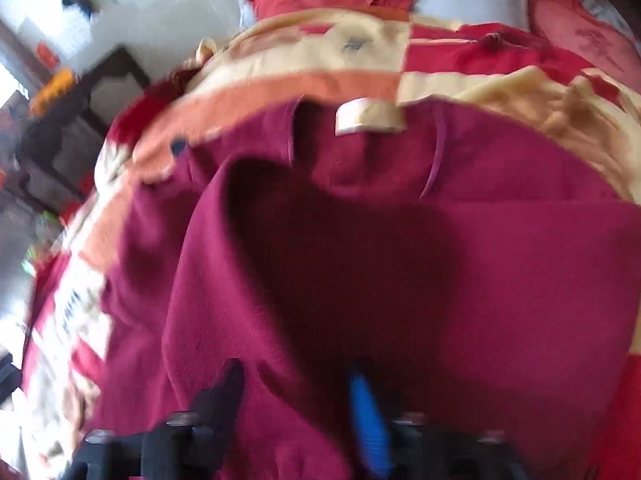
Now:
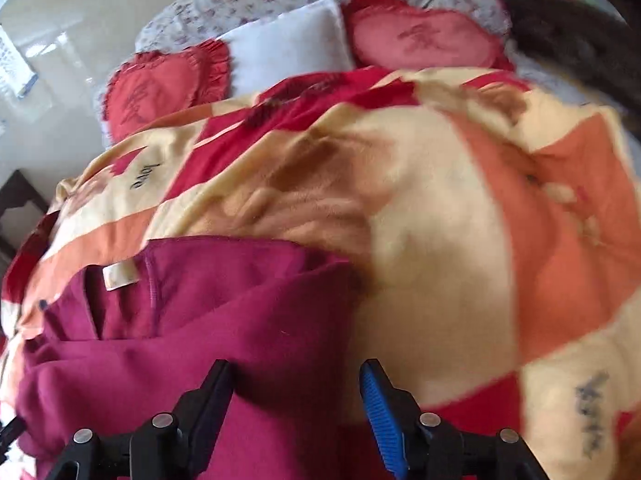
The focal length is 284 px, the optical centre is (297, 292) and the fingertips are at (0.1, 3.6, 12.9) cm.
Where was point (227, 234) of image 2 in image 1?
[541, 133]
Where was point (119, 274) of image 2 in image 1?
[381, 114]
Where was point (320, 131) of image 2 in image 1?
[578, 92]
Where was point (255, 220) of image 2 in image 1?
[559, 136]
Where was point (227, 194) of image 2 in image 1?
[512, 97]
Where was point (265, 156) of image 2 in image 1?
[535, 85]
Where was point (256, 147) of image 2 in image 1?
[527, 72]
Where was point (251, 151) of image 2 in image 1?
[525, 74]
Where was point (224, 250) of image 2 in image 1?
[543, 145]
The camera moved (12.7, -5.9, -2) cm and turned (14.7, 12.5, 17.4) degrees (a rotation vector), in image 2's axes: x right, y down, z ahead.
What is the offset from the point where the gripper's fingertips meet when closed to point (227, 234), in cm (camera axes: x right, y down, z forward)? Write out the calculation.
Match in image 1: (541, 133)
Lens distortion: too large to triangulate
Estimated depth ≈ 16.6 cm
Right of the camera ≈ -4.2 cm
Down from the camera ≈ -3.5 cm
From the fingertips = (right, down, depth) - fingertips = (-4.2, -3.5, 16.6) - (0.1, 3.6, 12.9) = (-4.3, -7.1, 3.7) cm
Would closing now pinch that exact spot? no
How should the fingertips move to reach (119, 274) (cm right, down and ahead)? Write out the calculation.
Match in image 1: (381, 114)
Lens distortion: too large to triangulate
Estimated depth ≈ 19.3 cm
Right of the camera ≈ -14.1 cm
Down from the camera ≈ -1.5 cm
From the fingertips = (right, down, depth) - fingertips = (-14.1, -1.5, 19.3) - (0.1, 3.6, 12.9) = (-14.2, -5.1, 6.4) cm
Would closing now pinch that exact spot? no
